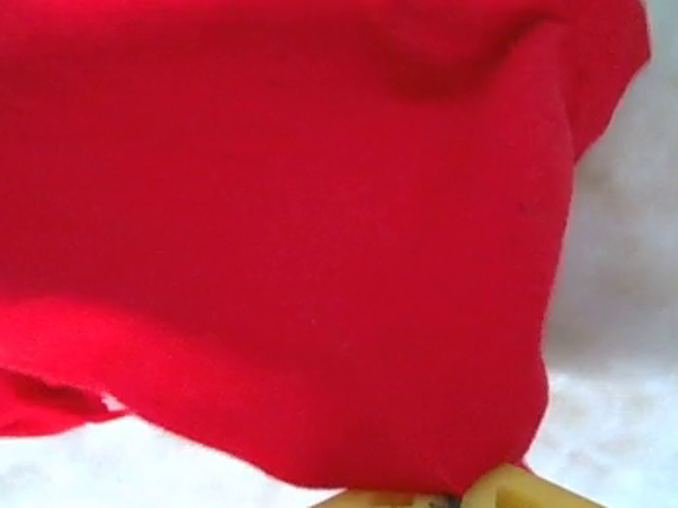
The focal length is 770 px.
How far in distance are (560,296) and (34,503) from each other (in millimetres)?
232

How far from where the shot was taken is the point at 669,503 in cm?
29.3

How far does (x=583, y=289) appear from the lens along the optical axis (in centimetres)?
31.0

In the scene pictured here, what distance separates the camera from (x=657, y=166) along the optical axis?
1.022 ft

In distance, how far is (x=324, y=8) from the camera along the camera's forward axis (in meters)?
0.252

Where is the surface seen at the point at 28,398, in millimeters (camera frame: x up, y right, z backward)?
(-57, -122, -330)

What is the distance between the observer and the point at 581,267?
1.023 ft

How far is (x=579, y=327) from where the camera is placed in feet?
1.012

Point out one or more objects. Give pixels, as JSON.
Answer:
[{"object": "red t-shirt", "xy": [219, 164]}]

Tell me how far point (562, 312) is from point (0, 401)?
22.9 centimetres

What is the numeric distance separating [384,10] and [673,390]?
0.188 m

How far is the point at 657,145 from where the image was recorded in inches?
12.31

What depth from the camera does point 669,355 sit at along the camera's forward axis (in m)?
0.301

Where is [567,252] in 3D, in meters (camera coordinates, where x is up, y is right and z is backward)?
(0.001, 0.096, -0.314)
